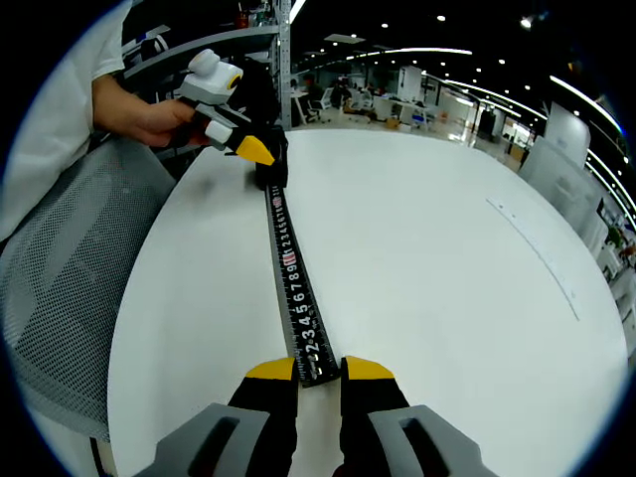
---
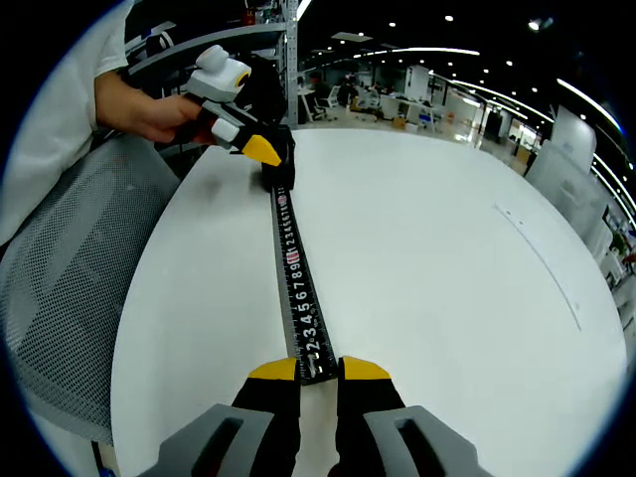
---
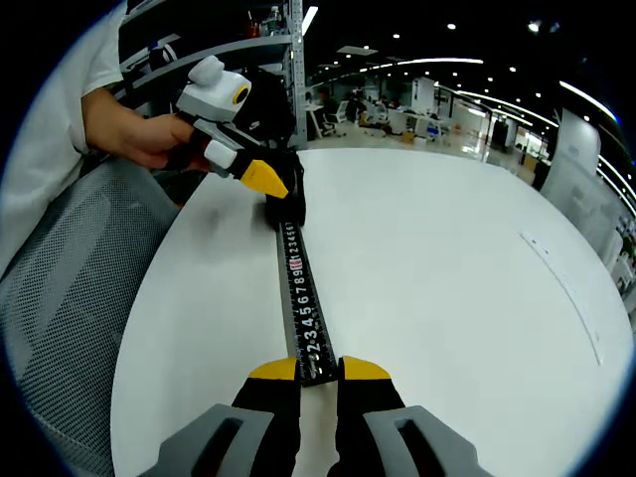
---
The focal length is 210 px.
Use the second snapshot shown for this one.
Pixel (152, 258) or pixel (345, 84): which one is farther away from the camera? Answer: Pixel (345, 84).
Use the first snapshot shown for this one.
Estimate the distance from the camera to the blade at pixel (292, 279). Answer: 16.8 centimetres.
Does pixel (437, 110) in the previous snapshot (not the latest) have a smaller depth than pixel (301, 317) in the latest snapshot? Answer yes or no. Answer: No.
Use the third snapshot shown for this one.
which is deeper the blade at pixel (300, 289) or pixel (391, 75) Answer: Pixel (391, 75).
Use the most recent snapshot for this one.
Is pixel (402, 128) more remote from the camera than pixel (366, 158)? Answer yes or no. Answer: Yes.
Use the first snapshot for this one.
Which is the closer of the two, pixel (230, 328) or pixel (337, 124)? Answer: Pixel (230, 328).
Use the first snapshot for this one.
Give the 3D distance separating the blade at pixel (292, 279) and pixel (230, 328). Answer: 6.4 centimetres.
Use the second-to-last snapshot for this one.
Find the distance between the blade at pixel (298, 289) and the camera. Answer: 16.4 centimetres.
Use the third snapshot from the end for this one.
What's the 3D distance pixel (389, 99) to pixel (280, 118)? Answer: 430.7 centimetres.
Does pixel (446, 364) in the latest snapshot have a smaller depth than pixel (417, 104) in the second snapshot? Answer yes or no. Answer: Yes.
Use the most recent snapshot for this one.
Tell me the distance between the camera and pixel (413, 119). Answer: 371.1 centimetres.
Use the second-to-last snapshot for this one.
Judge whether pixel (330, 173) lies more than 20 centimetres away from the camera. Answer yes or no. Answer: Yes.
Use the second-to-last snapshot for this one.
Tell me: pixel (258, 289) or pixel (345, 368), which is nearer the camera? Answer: Pixel (345, 368).
